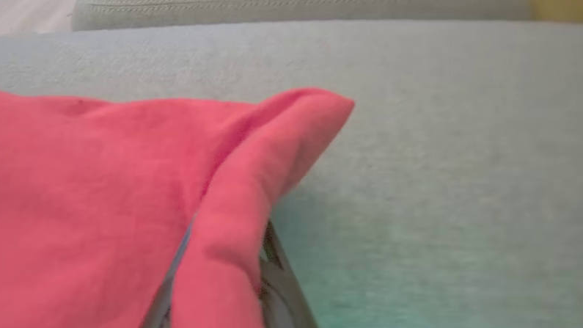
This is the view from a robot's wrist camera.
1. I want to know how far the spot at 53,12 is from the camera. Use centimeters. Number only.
115.8
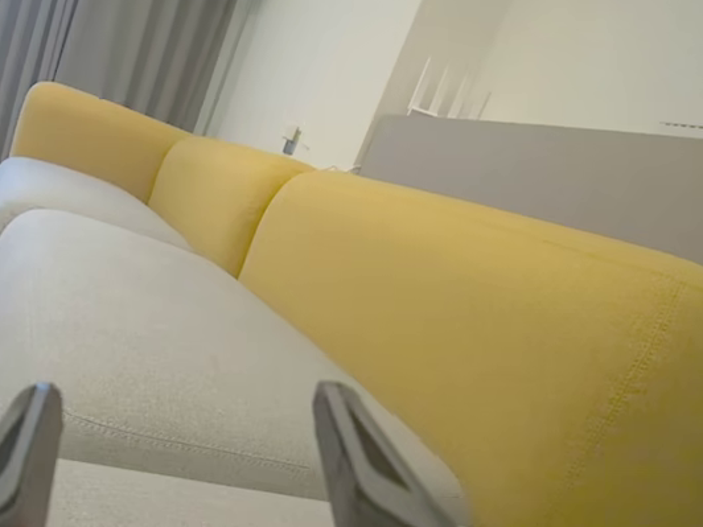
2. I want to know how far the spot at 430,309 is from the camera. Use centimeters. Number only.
106.6
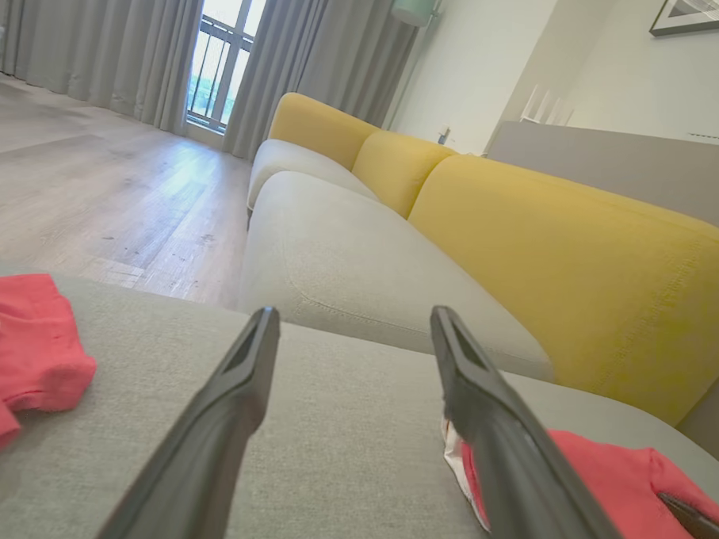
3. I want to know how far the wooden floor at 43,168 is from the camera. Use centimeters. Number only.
147.9
